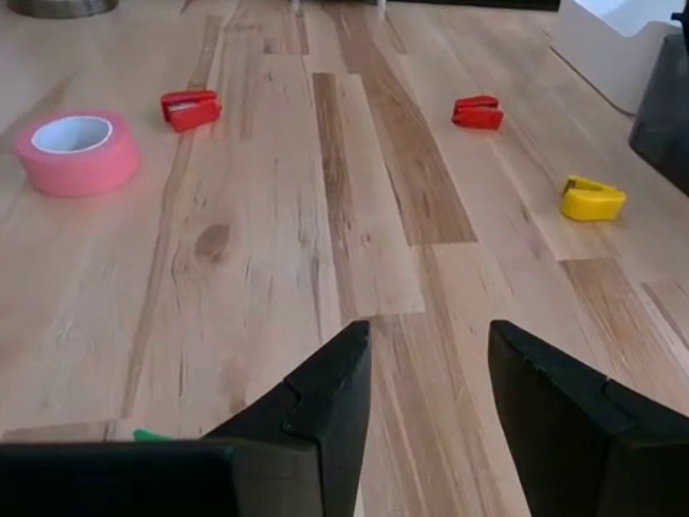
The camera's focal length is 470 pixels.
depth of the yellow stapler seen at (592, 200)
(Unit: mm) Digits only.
301
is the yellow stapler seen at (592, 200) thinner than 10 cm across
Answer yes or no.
Yes.
